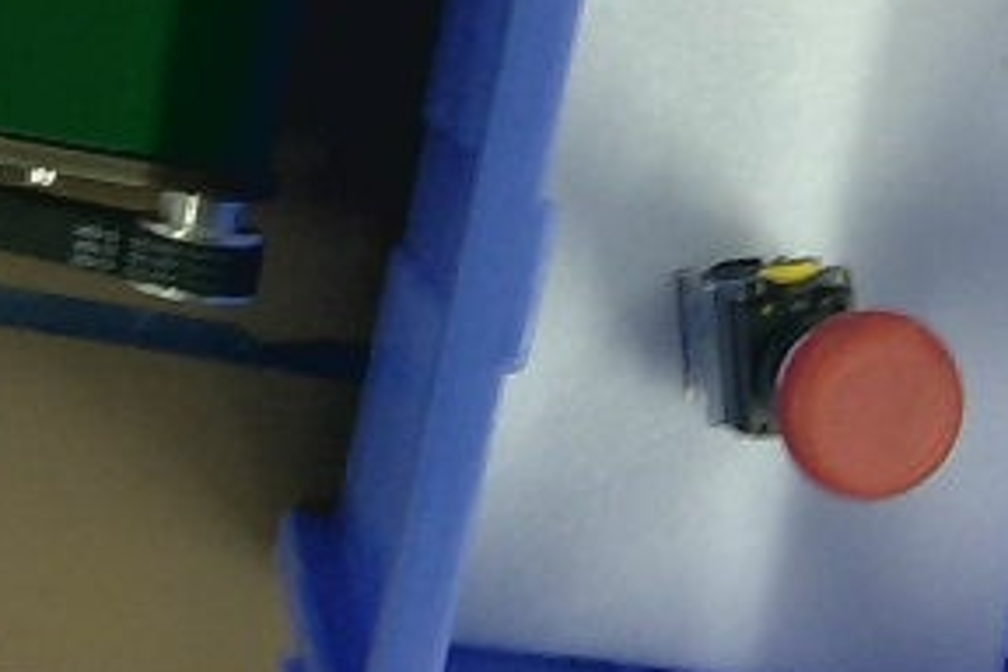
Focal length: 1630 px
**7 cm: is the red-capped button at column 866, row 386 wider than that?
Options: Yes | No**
No

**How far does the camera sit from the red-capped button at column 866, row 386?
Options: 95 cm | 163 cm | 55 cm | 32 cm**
32 cm

